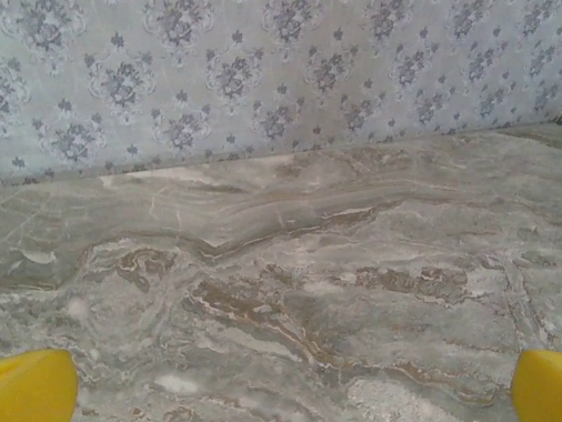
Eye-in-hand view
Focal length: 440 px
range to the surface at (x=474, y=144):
63 cm.
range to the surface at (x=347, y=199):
51 cm.
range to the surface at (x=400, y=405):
35 cm.
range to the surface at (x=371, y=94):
56 cm.
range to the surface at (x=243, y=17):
44 cm.
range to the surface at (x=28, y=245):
41 cm.
